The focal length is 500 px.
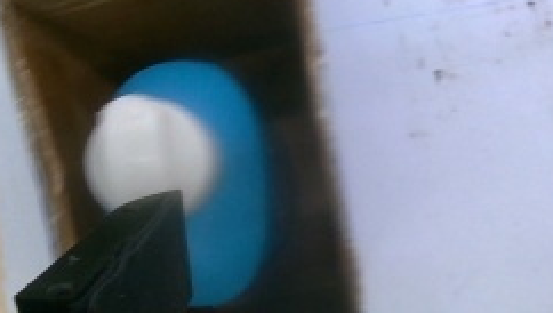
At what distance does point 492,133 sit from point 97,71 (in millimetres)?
237

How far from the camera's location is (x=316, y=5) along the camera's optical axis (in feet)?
1.078

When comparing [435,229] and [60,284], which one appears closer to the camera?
[60,284]

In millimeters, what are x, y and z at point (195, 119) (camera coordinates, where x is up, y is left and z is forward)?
(10, 22, 140)

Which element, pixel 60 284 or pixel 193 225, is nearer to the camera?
pixel 60 284

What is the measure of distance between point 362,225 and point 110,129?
0.729 ft

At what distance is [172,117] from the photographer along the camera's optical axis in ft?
0.436

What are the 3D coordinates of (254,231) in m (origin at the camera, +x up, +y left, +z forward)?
(-0.025, 0.007, 0.164)

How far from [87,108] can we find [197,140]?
90 mm

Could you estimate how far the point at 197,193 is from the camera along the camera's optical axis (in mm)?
137

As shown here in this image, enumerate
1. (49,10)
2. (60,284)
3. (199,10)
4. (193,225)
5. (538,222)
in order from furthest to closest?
(538,222)
(199,10)
(49,10)
(193,225)
(60,284)

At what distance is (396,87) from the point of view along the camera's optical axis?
0.322m

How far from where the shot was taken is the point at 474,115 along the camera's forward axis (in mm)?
316

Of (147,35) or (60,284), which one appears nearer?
(60,284)

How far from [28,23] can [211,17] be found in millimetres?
75

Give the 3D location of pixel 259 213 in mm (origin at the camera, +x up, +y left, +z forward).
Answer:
(-19, 5, 165)

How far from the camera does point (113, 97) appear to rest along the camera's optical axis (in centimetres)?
23.2

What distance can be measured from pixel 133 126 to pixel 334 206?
0.208 metres

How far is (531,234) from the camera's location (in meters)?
0.310

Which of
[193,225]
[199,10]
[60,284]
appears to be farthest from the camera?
[199,10]

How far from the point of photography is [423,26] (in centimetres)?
32.1

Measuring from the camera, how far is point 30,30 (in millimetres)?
177
